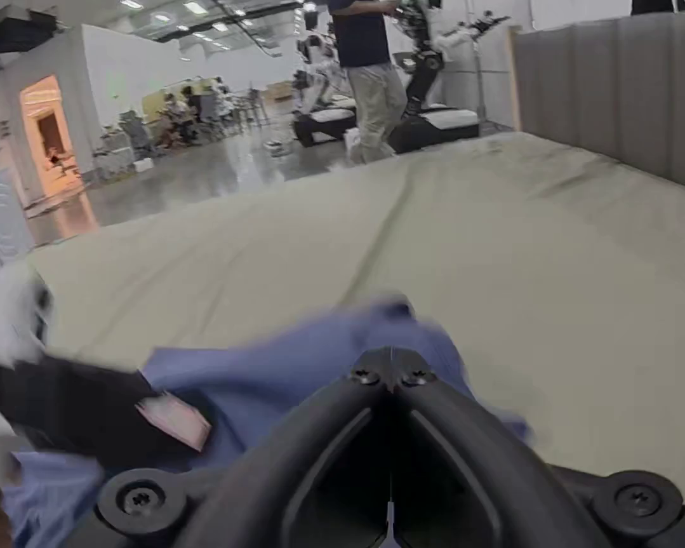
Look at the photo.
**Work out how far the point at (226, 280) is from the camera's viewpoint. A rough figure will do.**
602 millimetres, roughly.

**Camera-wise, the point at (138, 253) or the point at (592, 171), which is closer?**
The point at (592, 171) is nearer.

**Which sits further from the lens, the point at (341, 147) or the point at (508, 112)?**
The point at (341, 147) is farther.

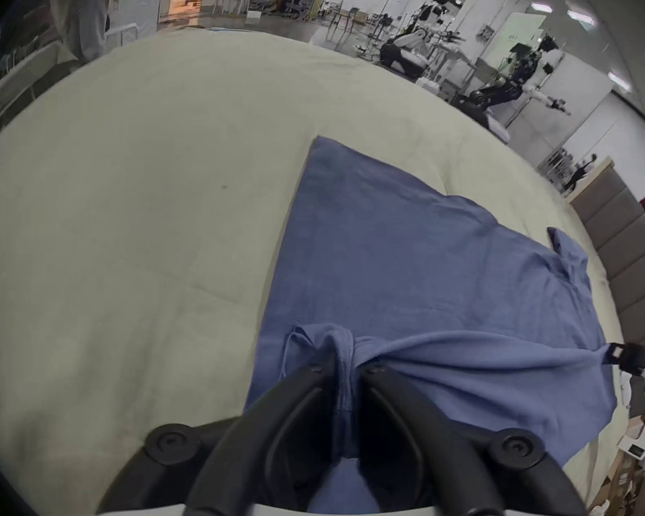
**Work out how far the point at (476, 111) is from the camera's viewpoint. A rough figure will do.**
1572 millimetres, roughly.

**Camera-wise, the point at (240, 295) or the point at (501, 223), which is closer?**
The point at (240, 295) is nearer.

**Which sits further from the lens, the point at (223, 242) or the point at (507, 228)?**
The point at (507, 228) is farther.

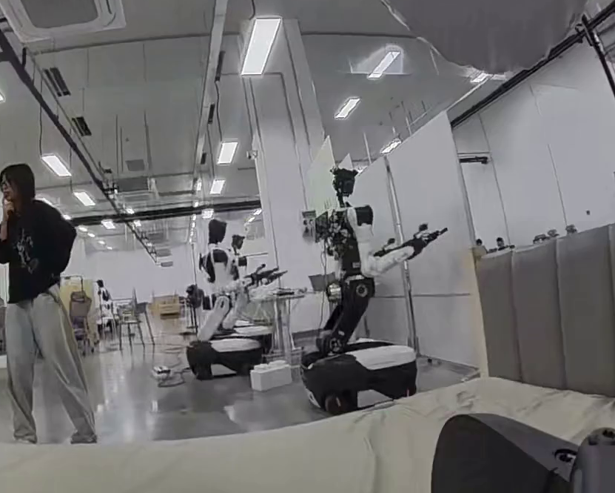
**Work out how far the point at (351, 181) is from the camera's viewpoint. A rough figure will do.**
2878 millimetres, roughly.

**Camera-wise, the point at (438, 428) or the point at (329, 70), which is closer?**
The point at (438, 428) is nearer.

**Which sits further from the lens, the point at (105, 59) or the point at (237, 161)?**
The point at (237, 161) is farther.

